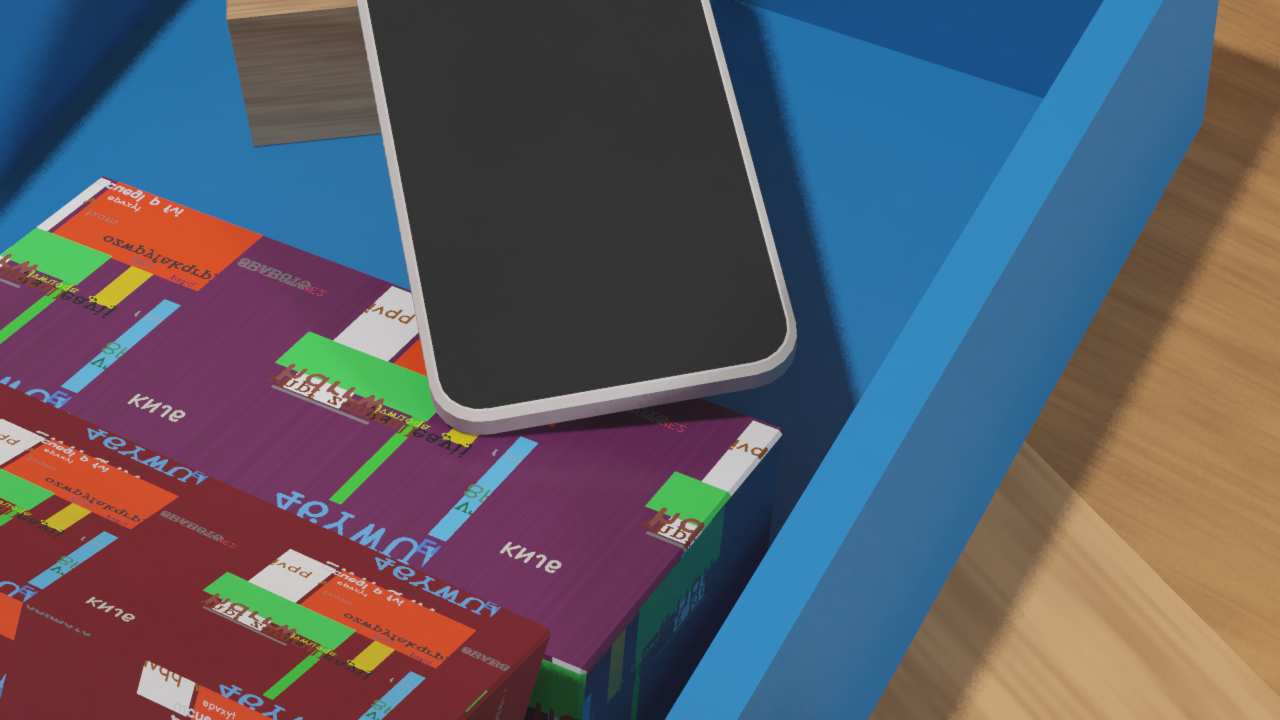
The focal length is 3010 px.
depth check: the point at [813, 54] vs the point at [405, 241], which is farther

The point at [813, 54]

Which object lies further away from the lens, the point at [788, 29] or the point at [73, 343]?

The point at [788, 29]

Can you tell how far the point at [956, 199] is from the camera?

Approximately 27.6 inches

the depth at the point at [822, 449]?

Approximately 25.8 inches

